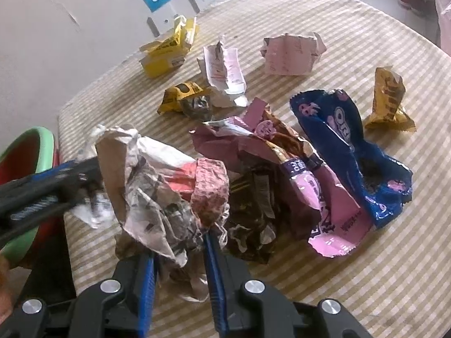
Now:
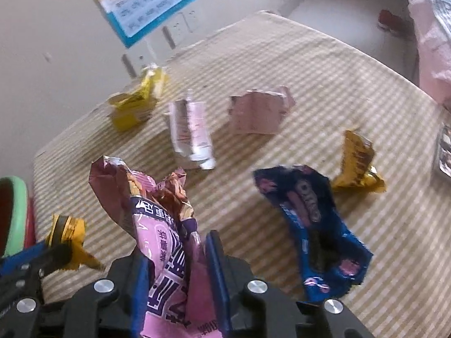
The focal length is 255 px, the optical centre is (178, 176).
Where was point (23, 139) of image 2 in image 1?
[47, 98]
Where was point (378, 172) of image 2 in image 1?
[408, 114]
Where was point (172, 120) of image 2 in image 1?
[206, 62]
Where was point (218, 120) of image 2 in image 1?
[251, 64]
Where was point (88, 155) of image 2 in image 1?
[118, 101]
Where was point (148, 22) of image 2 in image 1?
out of view
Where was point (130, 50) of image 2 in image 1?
[155, 13]
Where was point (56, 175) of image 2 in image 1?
[85, 123]
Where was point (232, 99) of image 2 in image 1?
[265, 40]
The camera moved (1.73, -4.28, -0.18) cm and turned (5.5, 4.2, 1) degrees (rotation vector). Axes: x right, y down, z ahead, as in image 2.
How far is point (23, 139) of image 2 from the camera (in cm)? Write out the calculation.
In image 1: (47, 98)
Lens distortion: too large to triangulate
Estimated depth ≈ 55.6 cm
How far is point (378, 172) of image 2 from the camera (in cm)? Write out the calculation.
In image 1: (408, 114)
Lens distortion: too large to triangulate
Estimated depth ≈ 19.2 cm
